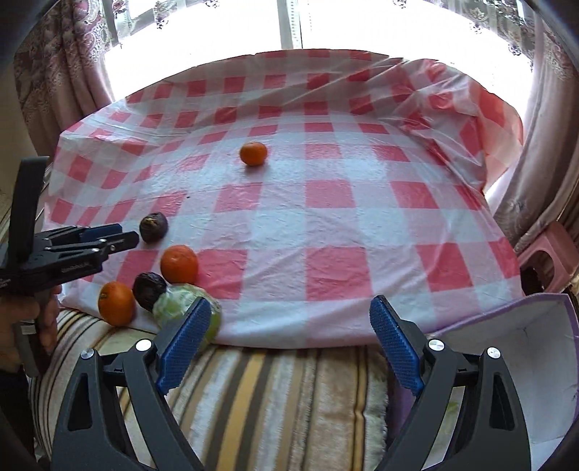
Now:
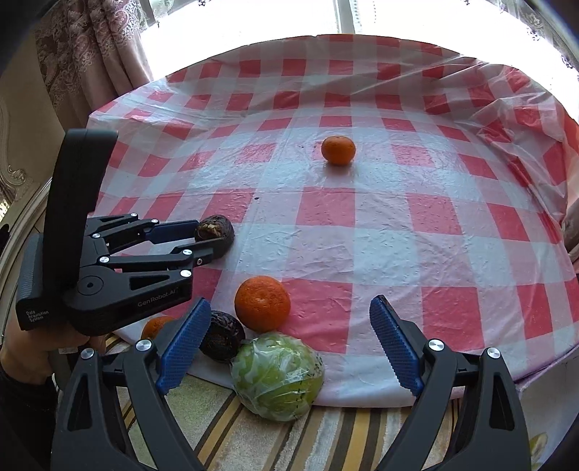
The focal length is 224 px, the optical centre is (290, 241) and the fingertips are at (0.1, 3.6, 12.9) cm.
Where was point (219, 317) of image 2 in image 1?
[149, 274]
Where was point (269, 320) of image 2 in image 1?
[179, 272]
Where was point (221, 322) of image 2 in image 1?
[150, 278]
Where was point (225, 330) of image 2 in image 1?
[153, 283]
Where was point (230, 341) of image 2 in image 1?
[156, 292]
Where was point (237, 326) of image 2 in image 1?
[162, 281]
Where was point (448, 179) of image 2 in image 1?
[351, 166]
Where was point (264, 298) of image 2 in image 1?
[176, 257]
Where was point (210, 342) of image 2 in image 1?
[144, 295]
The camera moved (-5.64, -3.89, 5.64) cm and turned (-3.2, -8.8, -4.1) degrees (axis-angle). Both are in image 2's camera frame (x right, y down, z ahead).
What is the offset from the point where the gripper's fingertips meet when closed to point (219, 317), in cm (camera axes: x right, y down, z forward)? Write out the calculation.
Match in image 1: (149, 274)
Lens distortion: large, but it mostly cancels out here
With the camera's turn undone = (149, 274) rotated by (3.2, 8.8, 4.1) degrees = (192, 251)
Shift in y = 251 - 317 = -66 px
Pixels from centre = 251 - 241 = 10 px
Depth = (focal length * move down - pixels from centre * move ahead) / shift = (224 * (-3.89) - 10 * 5.64) / (-66) = (-871.36 - 56.4) / (-66) = -927.76 / (-66) = 14.1 cm
Right of the camera: about -4.9 cm
Down from the camera: about 5.2 cm
From the fingertips = (right, down, depth) - fingertips = (-4.9, 5.2, 14.1) - (0.1, 3.6, 12.9) = (-5.0, 1.6, 1.2) cm
Between the fingers? maybe
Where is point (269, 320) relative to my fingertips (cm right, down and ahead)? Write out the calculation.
Match in image 1: (179, 272)
Lens distortion: small
With the camera's turn undone = (179, 272) rotated by (3.2, 8.8, 4.1) degrees = (218, 252)
Shift in y = 252 - 320 = -68 px
Pixels from centre = 252 - 241 = 11 px
Depth = (focal length * move down - pixels from centre * move ahead) / shift = (224 * (-3.89) - 11 * 5.64) / (-68) = (-871.36 - 62.04) / (-68) = -933.4 / (-68) = 13.7 cm
Right of the camera: about -1.4 cm
Down from the camera: about 5.1 cm
From the fingertips = (right, down, depth) - fingertips = (-1.4, 5.1, 13.7) - (0.1, 3.6, 12.9) = (-1.5, 1.5, 0.8) cm
Between the fingers? maybe
